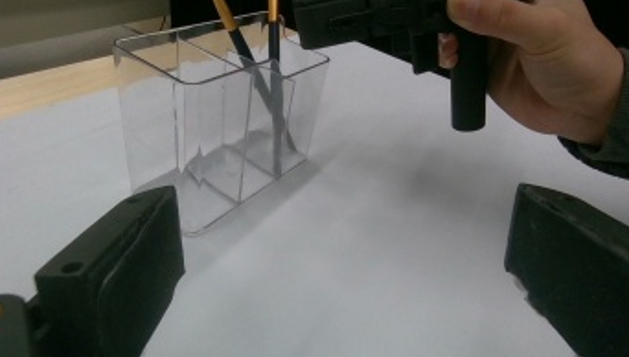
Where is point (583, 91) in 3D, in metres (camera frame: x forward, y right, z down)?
(0.230, 0.154, -0.050)

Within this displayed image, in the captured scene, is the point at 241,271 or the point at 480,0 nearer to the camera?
the point at 480,0

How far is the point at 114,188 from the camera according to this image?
26.0 centimetres

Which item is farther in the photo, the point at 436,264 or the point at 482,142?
the point at 482,142

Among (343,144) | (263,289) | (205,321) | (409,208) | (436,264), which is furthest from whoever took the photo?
(343,144)

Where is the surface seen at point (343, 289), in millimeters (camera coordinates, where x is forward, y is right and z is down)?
(230, 16, 64)

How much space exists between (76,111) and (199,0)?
3.986 feet

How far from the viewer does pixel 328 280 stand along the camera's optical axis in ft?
0.766

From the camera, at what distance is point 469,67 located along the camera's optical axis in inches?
10.27

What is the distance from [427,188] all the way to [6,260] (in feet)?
0.931

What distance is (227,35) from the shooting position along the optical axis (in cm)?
26.2

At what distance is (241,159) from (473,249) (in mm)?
170

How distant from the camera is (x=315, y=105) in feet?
0.955

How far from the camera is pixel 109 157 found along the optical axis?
0.284 meters

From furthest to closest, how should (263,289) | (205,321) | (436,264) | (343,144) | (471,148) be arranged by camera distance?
(471,148), (343,144), (436,264), (263,289), (205,321)

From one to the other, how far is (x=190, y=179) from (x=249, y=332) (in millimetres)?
86

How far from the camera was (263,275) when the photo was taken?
0.748 feet

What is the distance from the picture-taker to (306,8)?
8.81 inches

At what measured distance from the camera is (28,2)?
1386mm

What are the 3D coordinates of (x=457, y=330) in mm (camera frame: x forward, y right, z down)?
(223, 79, 85)

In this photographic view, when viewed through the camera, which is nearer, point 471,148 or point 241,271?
point 241,271

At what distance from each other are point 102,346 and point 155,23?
6.844 ft

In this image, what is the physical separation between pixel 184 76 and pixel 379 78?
30.8 cm
